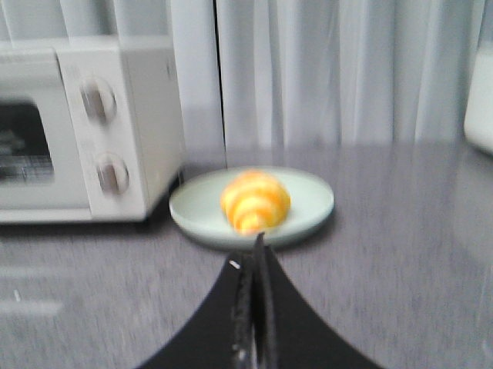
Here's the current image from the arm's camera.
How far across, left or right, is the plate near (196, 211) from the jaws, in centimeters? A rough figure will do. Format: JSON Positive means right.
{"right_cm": -7}
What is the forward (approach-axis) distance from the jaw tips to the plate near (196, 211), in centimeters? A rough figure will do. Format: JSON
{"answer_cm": 33}
